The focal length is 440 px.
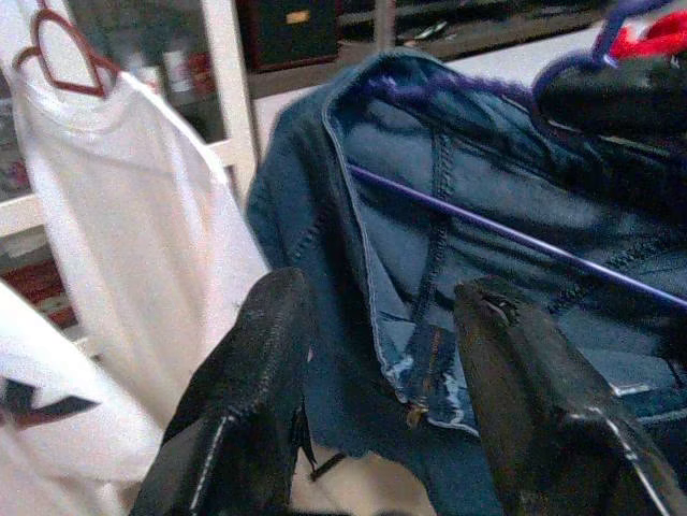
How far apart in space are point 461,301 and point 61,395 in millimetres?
320

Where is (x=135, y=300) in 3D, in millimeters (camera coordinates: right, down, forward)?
(-240, 48, 496)

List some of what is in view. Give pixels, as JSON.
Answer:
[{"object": "red hanger", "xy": [64, 65]}]

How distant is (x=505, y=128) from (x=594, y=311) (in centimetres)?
10.7

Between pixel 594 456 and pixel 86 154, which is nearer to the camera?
pixel 594 456

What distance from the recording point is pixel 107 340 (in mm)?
549

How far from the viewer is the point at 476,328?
0.278ft

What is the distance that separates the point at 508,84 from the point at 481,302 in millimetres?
159

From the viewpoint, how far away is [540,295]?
23.3 centimetres

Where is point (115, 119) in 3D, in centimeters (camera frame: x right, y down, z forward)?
(-18.8, -11.3, 35.3)

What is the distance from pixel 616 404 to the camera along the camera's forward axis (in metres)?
0.060

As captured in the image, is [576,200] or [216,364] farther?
[576,200]

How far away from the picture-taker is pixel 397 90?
0.224 m

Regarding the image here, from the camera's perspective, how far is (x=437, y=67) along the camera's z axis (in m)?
0.215

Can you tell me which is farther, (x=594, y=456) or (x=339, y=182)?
(x=339, y=182)

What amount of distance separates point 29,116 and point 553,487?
45.8 cm

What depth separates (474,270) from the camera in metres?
0.245

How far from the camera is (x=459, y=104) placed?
221 mm
